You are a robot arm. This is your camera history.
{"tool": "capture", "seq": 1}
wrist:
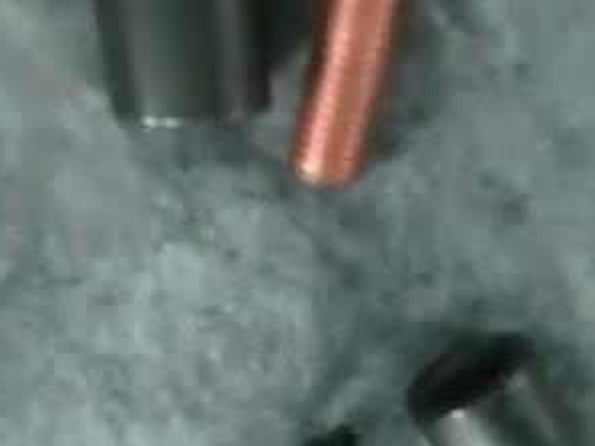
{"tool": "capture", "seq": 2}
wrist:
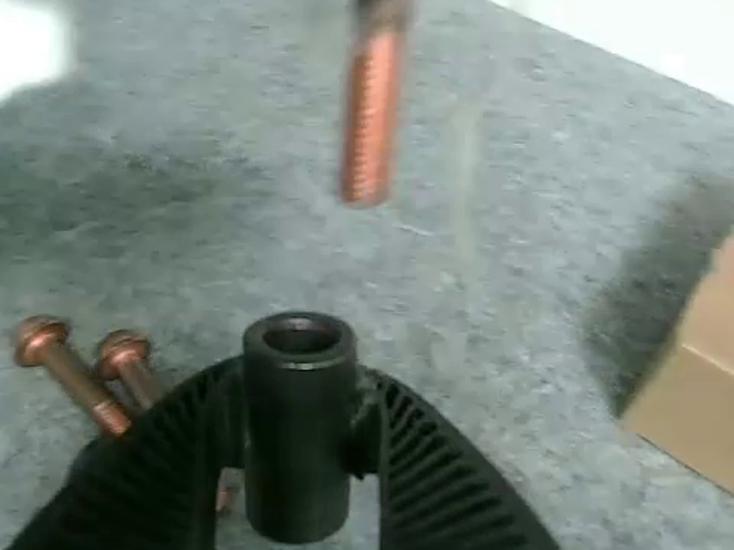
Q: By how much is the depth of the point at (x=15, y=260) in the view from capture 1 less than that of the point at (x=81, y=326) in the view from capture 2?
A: 136 millimetres
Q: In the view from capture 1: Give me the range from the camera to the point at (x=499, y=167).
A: Roughly 112 millimetres
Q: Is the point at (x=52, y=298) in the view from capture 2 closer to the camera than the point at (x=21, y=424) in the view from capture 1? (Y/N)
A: N
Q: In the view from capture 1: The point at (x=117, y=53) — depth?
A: Roughly 103 millimetres
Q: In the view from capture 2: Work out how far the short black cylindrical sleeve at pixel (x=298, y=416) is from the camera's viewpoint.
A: Roughly 101 millimetres
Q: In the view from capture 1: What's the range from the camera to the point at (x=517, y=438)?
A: Roughly 109 millimetres
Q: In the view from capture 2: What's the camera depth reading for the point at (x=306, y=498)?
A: Roughly 107 millimetres
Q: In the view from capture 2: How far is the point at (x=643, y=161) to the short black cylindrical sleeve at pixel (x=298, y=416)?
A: Roughly 326 millimetres
